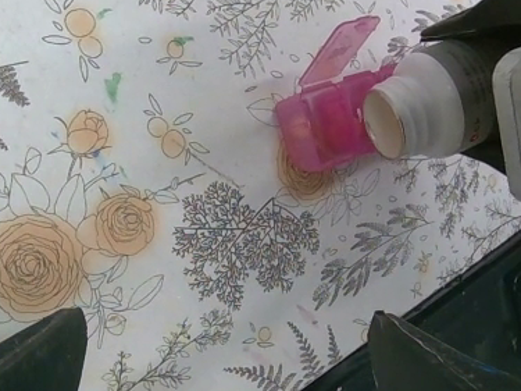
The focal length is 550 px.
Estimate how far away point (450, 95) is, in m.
0.227
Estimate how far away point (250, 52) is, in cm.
26.4
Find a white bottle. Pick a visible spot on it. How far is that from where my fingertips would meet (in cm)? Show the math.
Where the fingertips would meet: pixel (227, 325), depth ≈ 14.9 cm
White bottle: pixel (432, 109), depth ≈ 23.0 cm
Ahead = object depth - fingertip depth = 23.0 - 14.9 = 8.1 cm
Right of the fingertips ≈ 8.7 cm
Down from the fingertips ≈ -8.2 cm
Distance = sqrt(ahead^2 + right^2 + down^2) = sqrt(8.1^2 + 8.7^2 + (-8.2)^2) = 14.4 cm
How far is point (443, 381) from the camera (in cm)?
9.9
